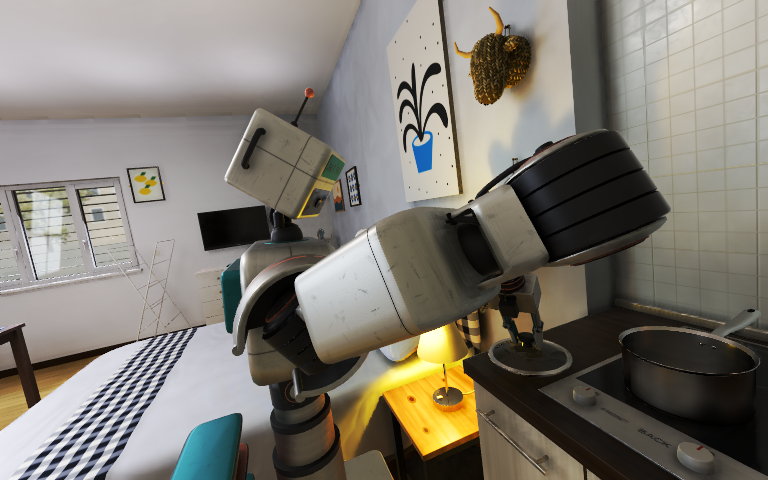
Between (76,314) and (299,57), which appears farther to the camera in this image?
(76,314)

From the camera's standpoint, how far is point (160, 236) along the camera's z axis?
12.696ft

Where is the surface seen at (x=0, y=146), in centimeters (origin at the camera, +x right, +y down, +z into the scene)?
(-425.3, -103.7, 331.3)

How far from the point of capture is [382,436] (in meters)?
1.33

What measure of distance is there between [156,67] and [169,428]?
3.01 metres

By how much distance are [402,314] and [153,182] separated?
470.2 cm

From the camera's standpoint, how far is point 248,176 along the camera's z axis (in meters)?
0.60

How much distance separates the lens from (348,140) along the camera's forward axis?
3117 mm

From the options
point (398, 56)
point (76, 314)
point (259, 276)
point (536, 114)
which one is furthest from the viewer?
point (76, 314)

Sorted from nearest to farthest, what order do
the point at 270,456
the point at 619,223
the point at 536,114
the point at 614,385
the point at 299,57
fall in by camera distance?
the point at 619,223
the point at 614,385
the point at 536,114
the point at 270,456
the point at 299,57

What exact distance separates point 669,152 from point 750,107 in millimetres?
158

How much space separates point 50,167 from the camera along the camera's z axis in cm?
346.6

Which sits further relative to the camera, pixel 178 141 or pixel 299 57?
pixel 178 141

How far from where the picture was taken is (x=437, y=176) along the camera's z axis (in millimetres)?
1575

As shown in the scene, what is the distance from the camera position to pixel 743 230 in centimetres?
68.9

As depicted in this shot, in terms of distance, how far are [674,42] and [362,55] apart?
2079 millimetres

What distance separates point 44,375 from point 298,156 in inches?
189.65

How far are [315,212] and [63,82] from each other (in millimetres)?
3692

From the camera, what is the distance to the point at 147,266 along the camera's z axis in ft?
12.08

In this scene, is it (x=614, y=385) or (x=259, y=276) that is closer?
(x=259, y=276)

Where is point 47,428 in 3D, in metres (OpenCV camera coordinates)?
(-1.452, 0.813, 1.289)

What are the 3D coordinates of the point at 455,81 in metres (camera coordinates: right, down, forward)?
(0.323, -0.716, 1.350)

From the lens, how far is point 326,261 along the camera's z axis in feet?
0.94
